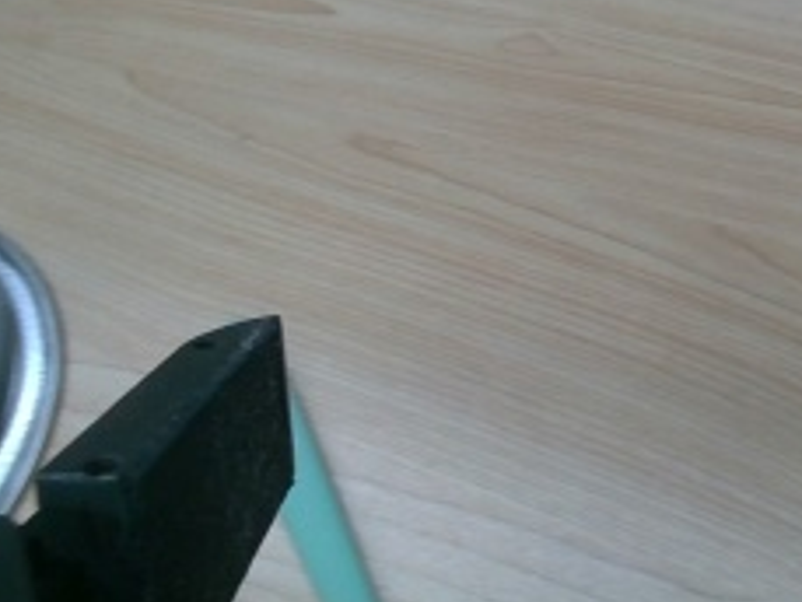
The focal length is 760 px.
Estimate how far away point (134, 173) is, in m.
0.238
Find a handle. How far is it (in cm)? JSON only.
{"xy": [344, 572], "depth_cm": 17.2}
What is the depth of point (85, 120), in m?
0.252
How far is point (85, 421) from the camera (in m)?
0.196
